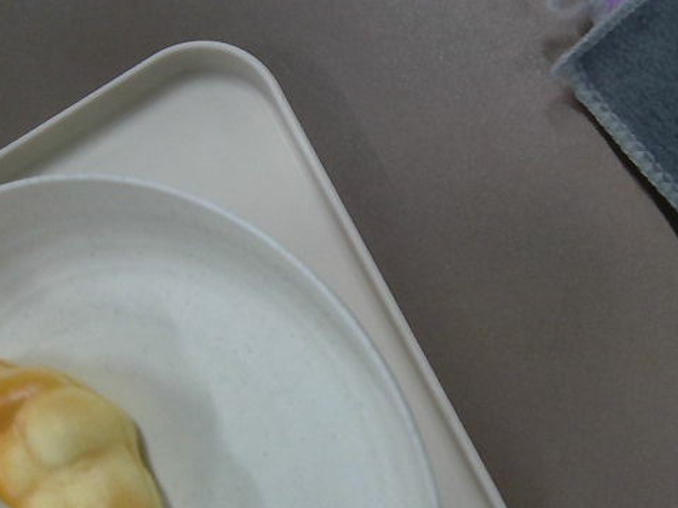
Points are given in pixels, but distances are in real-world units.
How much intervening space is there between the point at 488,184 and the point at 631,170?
0.153 ft

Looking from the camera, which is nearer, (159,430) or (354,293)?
(159,430)

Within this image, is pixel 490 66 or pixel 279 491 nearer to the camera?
pixel 279 491

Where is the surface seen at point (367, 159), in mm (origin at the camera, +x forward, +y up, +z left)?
(234, 34, -10)

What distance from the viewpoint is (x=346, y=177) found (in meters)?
0.24

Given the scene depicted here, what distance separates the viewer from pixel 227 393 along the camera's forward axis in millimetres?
200

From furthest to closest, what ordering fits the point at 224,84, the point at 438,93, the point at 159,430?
the point at 224,84 → the point at 438,93 → the point at 159,430

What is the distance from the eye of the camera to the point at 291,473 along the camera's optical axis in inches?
7.58

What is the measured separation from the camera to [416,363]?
21.5cm

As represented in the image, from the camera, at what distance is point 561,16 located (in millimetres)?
219

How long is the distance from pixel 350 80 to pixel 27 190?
112mm

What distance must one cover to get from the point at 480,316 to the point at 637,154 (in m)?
0.07

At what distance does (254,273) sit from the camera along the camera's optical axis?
192mm

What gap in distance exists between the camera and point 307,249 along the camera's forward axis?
9.28 inches

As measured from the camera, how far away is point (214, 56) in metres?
0.24

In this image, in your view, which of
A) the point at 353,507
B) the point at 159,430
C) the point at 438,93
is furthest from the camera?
the point at 438,93

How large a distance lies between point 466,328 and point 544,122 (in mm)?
75

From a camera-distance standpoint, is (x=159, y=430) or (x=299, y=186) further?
(x=299, y=186)

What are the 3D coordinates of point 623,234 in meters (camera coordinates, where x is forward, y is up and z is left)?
(0.208, 0.006, -0.092)

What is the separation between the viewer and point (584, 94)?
20.9 centimetres

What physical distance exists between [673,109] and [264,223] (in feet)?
0.47

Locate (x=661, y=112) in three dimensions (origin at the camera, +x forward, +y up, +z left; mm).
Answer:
(199, 45, -101)

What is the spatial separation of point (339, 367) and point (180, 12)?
159mm
